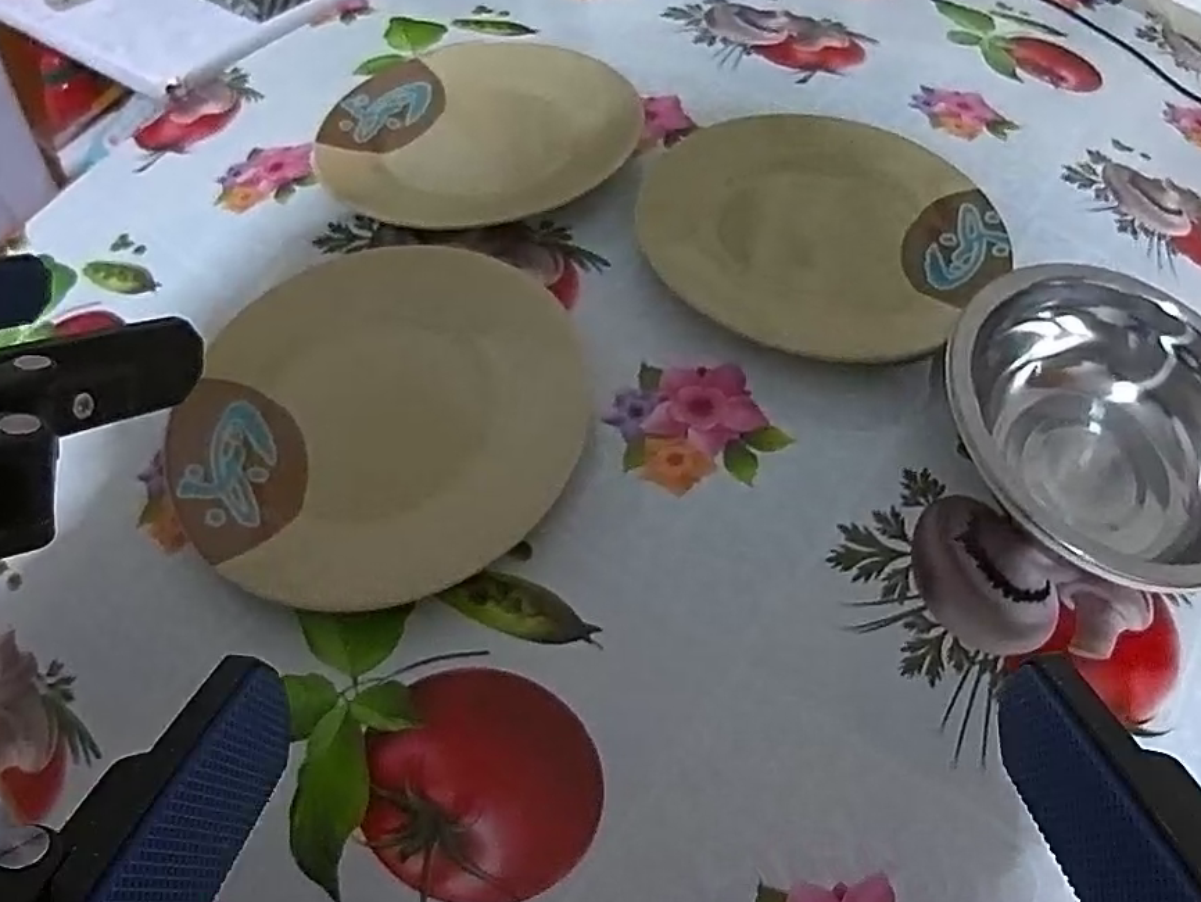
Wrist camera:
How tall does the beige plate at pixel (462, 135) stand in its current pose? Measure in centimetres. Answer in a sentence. It stands 1.6 centimetres high.
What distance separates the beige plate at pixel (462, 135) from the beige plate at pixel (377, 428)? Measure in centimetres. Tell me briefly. approx 16.4 centimetres
